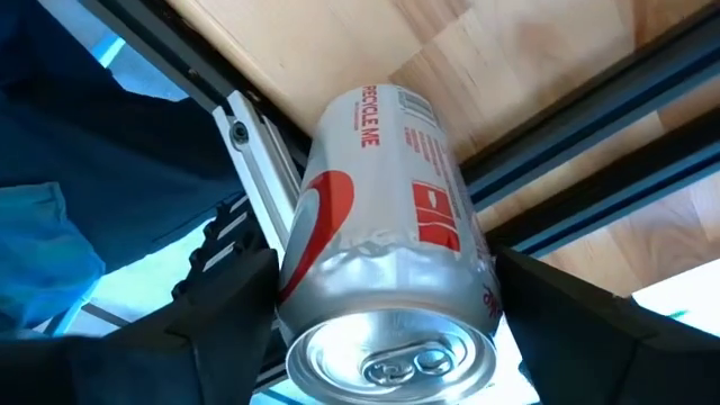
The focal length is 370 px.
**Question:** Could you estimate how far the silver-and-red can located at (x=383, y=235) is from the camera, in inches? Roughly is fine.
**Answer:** 3 inches

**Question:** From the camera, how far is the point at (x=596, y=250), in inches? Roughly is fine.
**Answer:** 9 inches

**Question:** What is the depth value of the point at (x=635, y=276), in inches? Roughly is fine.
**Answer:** 10 inches

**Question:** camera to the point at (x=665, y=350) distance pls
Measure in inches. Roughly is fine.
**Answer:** 2 inches

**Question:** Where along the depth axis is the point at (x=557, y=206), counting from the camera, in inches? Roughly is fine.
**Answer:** 8 inches

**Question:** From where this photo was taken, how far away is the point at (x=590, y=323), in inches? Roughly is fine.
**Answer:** 3 inches

